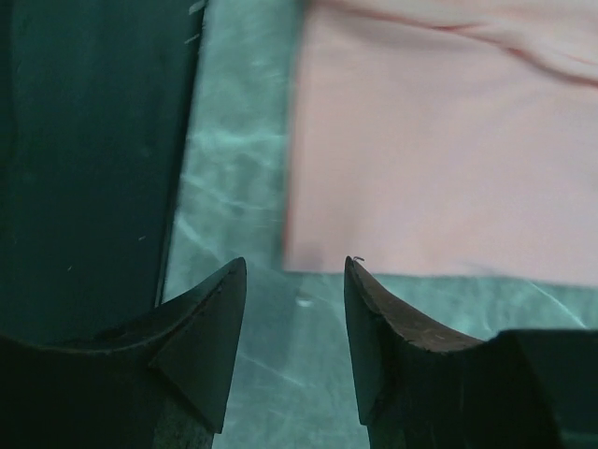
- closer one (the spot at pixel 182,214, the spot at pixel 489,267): the spot at pixel 182,214
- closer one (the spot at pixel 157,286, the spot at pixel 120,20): the spot at pixel 120,20
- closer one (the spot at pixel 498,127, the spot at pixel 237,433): the spot at pixel 498,127
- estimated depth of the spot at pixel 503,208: 20.4cm
